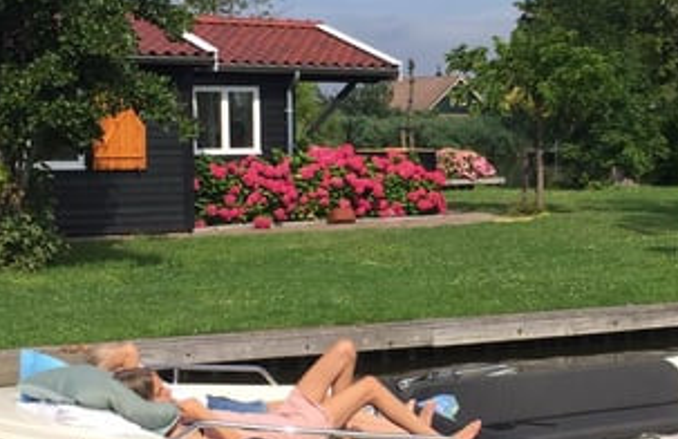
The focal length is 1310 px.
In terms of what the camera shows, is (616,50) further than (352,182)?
Yes

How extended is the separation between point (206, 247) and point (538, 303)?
6456 mm

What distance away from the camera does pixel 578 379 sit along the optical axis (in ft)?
25.3

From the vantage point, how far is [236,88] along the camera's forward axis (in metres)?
22.9

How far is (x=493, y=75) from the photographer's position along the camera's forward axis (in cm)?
2512

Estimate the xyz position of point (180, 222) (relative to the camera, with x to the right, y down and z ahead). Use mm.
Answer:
(-2448, 56, 20799)

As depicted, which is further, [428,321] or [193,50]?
[193,50]

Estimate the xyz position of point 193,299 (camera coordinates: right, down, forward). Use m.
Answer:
(-1.44, 0.80, 13.35)

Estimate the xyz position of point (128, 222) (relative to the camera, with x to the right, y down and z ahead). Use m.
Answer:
(-3.17, 0.06, 20.42)

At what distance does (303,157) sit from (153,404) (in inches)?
662

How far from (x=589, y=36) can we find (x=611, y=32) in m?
0.73

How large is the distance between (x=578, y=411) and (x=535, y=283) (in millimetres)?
6969

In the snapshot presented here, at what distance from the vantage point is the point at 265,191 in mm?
22191

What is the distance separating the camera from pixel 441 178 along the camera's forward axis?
24817 millimetres

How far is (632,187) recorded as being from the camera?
3429 cm

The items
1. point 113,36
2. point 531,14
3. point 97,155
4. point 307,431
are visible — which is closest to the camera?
point 307,431

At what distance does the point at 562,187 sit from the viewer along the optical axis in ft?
115

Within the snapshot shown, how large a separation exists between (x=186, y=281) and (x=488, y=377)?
762cm

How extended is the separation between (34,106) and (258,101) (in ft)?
29.5

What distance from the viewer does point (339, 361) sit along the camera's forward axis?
7.05 metres

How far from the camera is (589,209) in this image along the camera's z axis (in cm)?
2606

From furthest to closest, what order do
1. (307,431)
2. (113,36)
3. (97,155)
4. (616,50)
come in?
(616,50), (97,155), (113,36), (307,431)

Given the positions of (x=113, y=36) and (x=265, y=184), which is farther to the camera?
(x=265, y=184)
